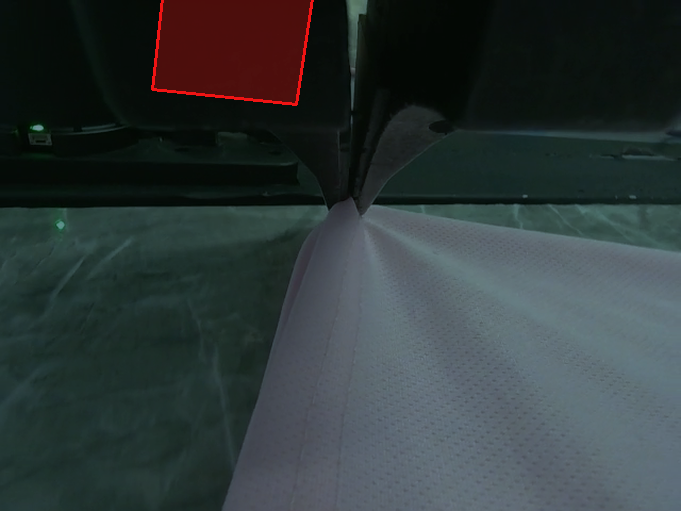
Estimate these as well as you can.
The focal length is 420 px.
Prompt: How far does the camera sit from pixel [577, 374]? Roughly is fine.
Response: ~0.10 m

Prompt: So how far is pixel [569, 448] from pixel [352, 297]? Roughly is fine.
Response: ~0.06 m

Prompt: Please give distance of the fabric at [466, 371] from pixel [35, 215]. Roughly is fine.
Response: ~0.14 m

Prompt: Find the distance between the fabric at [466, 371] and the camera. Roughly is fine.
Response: ~0.10 m

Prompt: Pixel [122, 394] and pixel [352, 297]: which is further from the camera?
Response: pixel [352, 297]

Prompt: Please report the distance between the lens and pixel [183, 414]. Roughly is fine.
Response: ~0.08 m

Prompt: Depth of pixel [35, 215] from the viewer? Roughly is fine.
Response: ~0.14 m

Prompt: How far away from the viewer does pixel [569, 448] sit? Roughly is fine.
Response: ~0.08 m

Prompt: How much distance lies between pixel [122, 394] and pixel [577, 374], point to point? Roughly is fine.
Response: ~0.10 m

